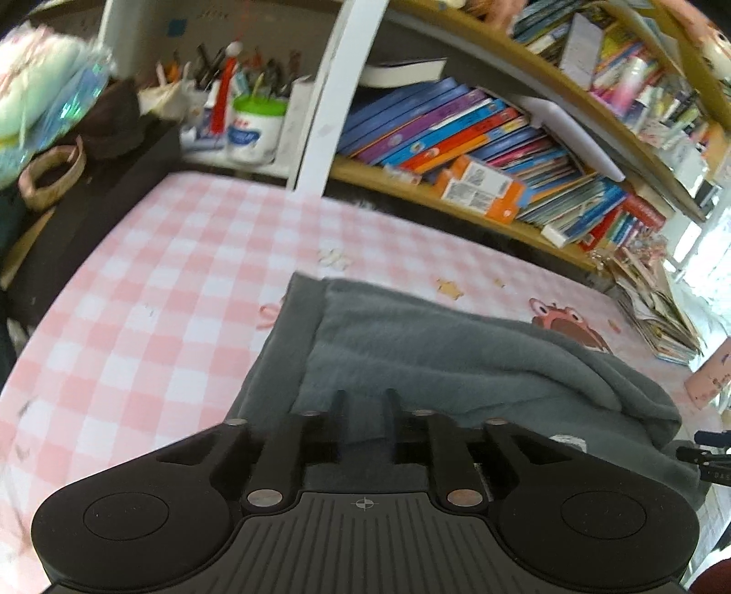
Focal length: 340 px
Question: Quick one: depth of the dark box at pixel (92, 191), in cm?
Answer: Roughly 25.3 centimeters

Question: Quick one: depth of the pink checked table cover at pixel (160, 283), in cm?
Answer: Roughly 25.6 centimeters

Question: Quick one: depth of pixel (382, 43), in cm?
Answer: Roughly 44.1 centimeters

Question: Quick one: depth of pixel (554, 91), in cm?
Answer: Roughly 45.0 centimeters

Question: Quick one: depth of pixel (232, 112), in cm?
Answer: Roughly 42.6 centimeters

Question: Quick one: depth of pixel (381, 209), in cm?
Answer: Roughly 55.9 centimeters

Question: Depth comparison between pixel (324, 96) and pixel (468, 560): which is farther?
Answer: Pixel (324, 96)

